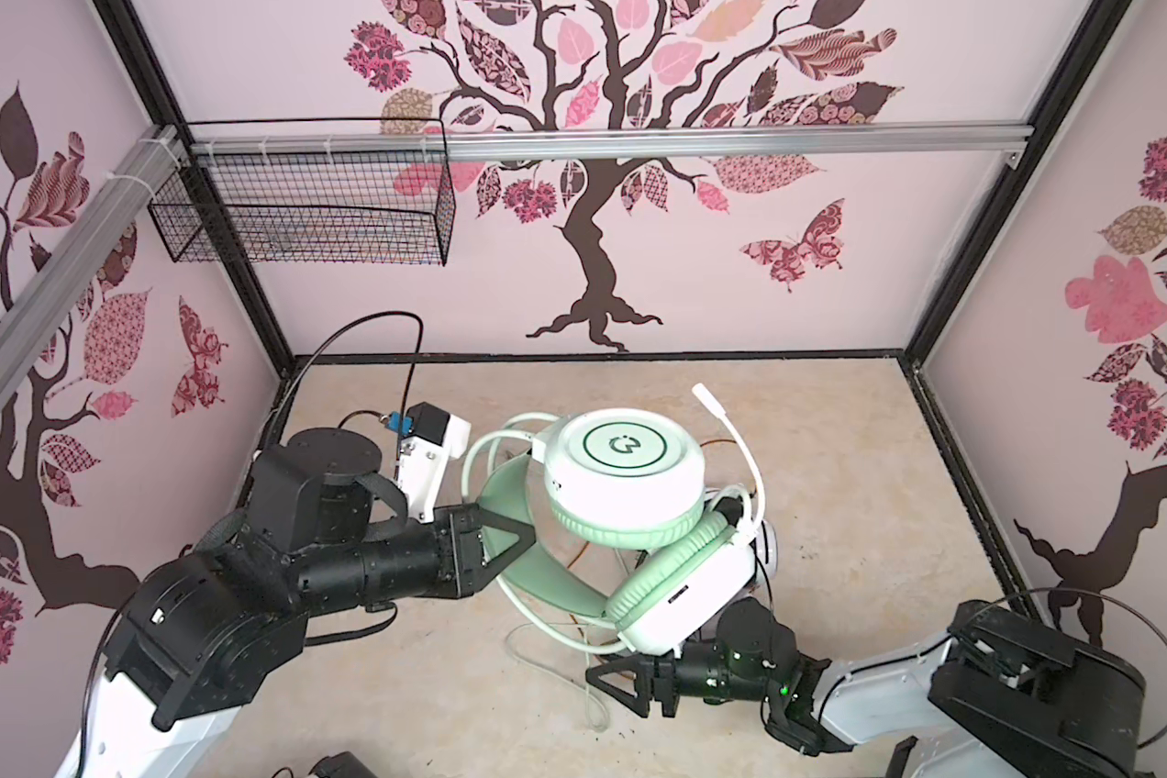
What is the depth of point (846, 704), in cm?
60.6
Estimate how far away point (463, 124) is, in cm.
93.7
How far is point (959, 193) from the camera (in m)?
1.049
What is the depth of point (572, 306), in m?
1.203
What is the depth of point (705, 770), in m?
0.803
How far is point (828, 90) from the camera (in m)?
0.912
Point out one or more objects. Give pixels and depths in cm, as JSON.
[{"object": "black wire basket", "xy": [402, 212], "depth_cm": 82.5}]
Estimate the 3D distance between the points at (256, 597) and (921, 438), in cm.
106.8
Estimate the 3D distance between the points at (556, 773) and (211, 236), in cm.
92.3
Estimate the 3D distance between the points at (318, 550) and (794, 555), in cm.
75.9
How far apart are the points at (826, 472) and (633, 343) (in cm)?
41.1
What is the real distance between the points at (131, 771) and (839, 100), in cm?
104.3
